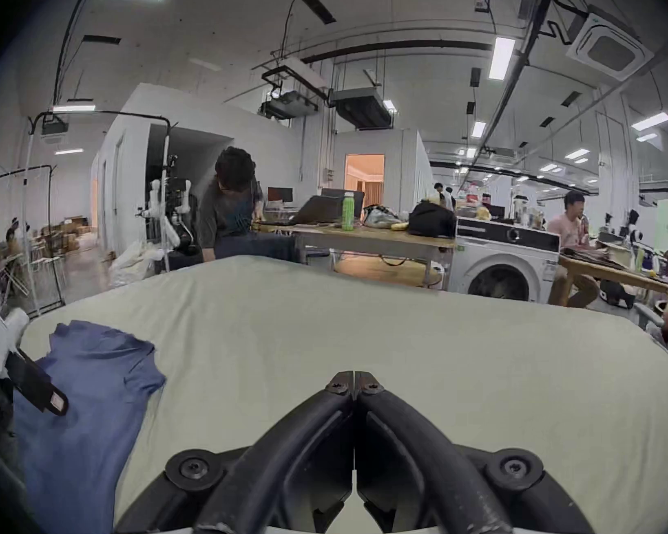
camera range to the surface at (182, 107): 2.99 m.
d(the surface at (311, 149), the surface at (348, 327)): 6.13 m.
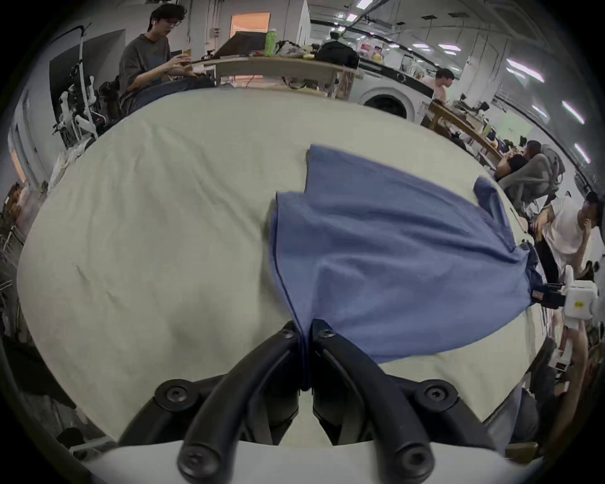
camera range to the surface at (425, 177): 0.31 m.
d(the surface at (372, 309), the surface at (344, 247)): 0.07 m.
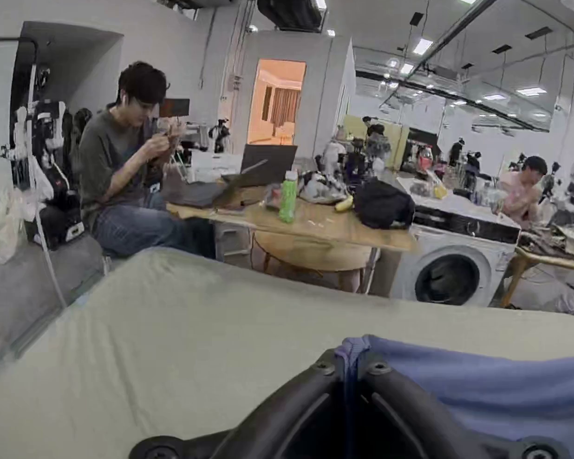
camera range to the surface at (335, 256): 1.40 m.
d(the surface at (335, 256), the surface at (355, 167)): 1.14 m.
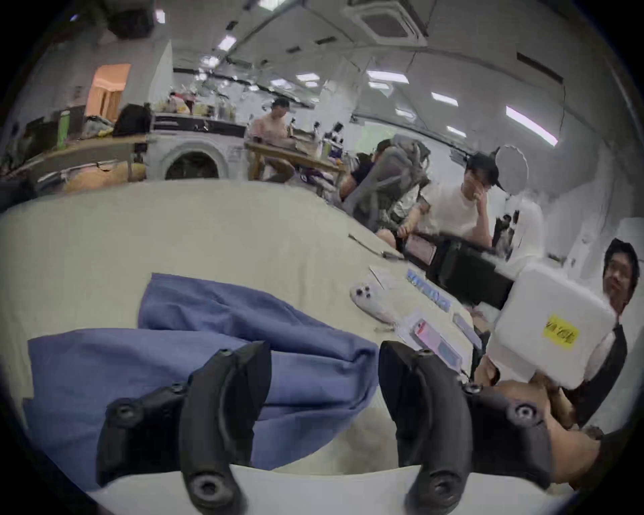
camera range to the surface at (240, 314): 0.23 m.
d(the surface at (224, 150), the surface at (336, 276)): 1.04 m.
